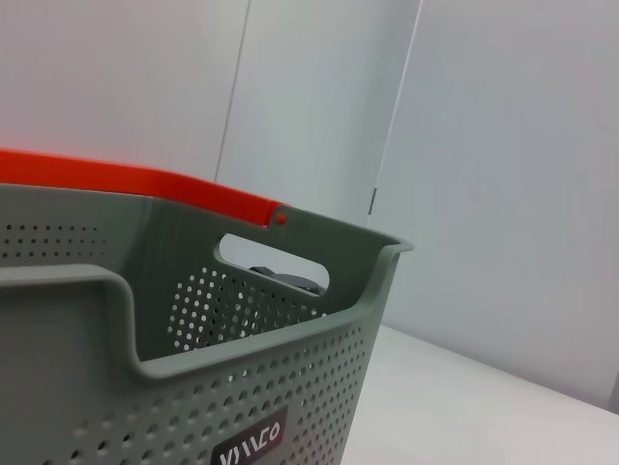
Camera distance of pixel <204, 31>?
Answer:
Close to 0.541 meters.
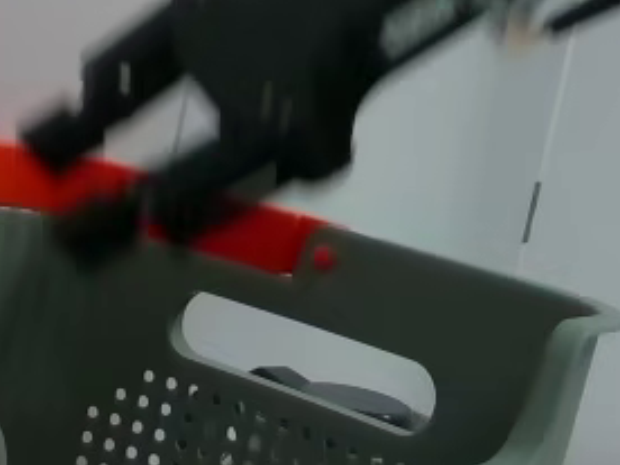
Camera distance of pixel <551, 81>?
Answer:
Close to 0.919 meters.
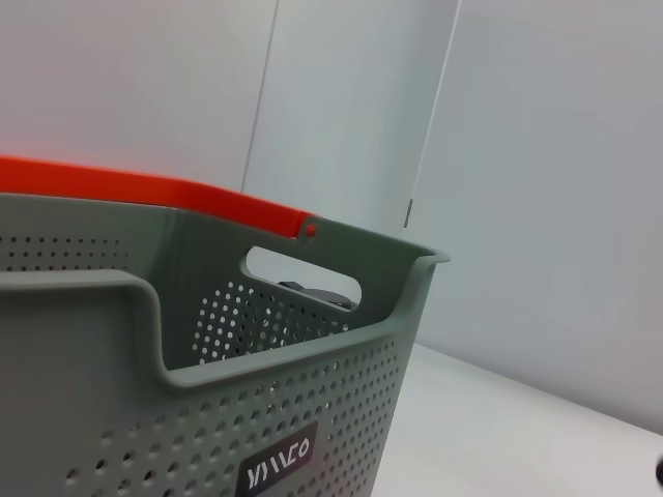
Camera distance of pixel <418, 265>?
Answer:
Close to 0.356 meters.
